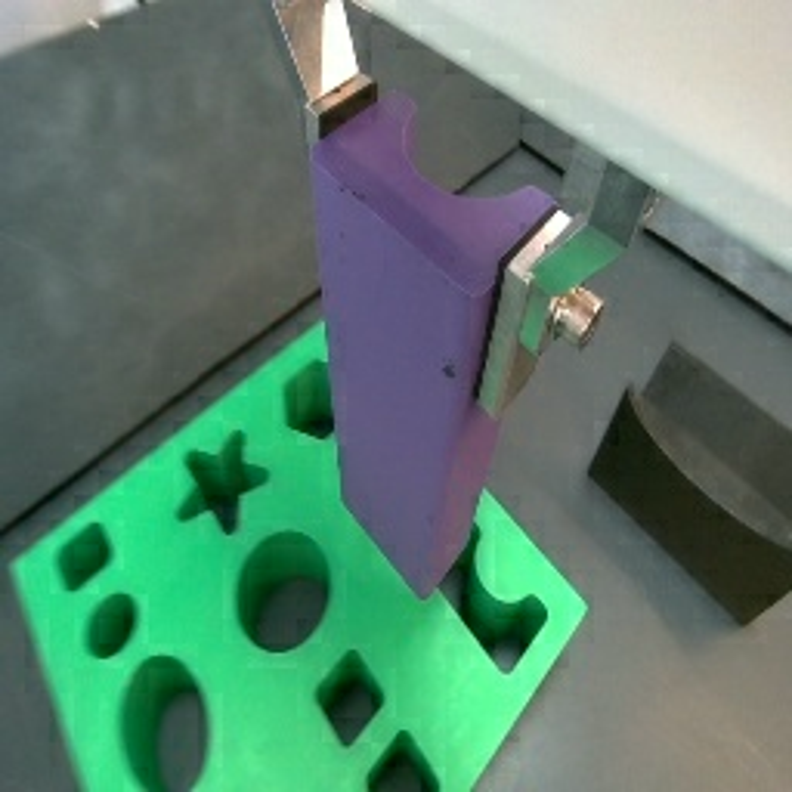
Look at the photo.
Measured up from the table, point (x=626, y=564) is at 0.0 centimeters.
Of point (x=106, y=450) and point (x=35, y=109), point (x=106, y=450) is lower.
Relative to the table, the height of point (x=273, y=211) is 5.2 centimeters.
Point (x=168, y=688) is 1.5 centimeters above the table.
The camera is 30.7 centimeters above the table.
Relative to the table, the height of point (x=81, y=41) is 15.4 centimeters.
